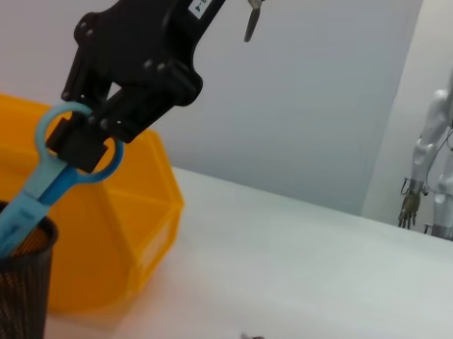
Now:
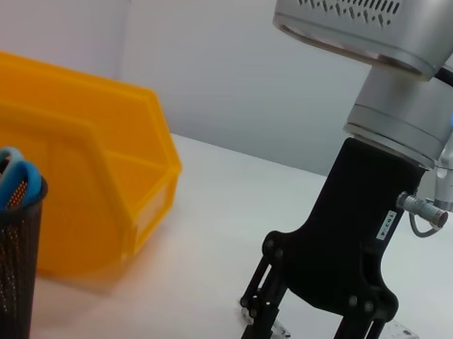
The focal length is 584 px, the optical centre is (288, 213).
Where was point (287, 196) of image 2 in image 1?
[286, 228]
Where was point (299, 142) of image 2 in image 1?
[298, 173]
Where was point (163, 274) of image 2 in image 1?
[168, 309]
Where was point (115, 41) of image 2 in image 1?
hidden
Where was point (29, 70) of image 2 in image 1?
[37, 114]
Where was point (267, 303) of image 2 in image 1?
moved
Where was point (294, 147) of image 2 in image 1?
[293, 178]
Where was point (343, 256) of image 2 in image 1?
moved
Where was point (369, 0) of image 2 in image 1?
moved
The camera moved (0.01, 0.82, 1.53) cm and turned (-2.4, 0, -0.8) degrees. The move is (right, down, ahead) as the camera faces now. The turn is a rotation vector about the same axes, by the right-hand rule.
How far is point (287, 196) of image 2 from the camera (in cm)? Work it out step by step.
Match in image 1: (286, 228)
Lens distortion: small
Without the rotation = (286, 228) rotated by (2.4, 0, 0.8) degrees = (286, 204)
Disparity in y = 204 - 196 = 8 px, too small to triangulate
Depth ~ 70.7 cm
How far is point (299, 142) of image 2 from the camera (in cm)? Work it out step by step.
Match in image 1: (298, 173)
Lens distortion: small
Without the rotation = (298, 173) rotated by (2.4, 0, 0.8) degrees = (299, 148)
Disparity in y = 148 - 142 = 6 px, too small to triangulate
Depth ~ 90.0 cm
